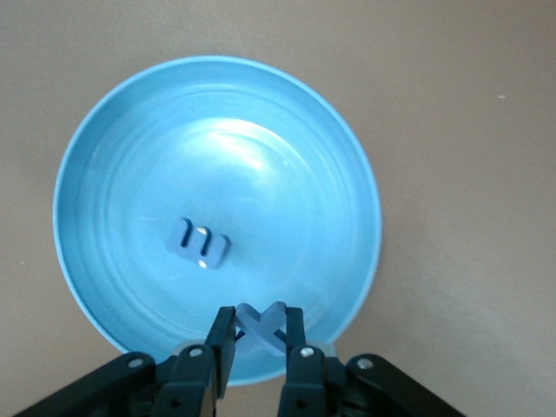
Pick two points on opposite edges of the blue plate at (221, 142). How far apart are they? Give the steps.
Actual size ~ 19.5 cm
Edges: (54, 223), (376, 186)
Size in pixels = sqrt((376 - 54)**2 + (223 - 186)**2) = 324 px
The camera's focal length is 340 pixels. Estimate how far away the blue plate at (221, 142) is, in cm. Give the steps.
Depth = focal length * actual size / size in pixels = 340 * 19.5 / 324 = 20.5 cm
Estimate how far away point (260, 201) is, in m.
0.218
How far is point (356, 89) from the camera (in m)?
0.212
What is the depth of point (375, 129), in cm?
21.4
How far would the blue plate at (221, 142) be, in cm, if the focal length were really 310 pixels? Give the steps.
Depth = focal length * actual size / size in pixels = 310 * 19.5 / 324 = 18.7 cm
